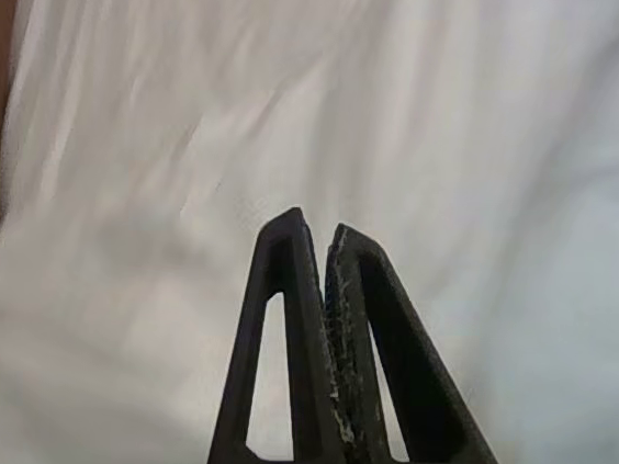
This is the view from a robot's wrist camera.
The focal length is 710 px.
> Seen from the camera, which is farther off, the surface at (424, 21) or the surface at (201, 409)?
The surface at (424, 21).
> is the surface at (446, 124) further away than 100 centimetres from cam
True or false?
False.
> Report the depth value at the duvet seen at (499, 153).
46.4 centimetres.
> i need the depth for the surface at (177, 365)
45.3 centimetres.
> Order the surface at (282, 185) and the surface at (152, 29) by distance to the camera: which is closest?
The surface at (282, 185).
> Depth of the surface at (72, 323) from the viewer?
54.2 centimetres.
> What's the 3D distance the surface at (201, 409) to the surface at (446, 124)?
23.7 centimetres.
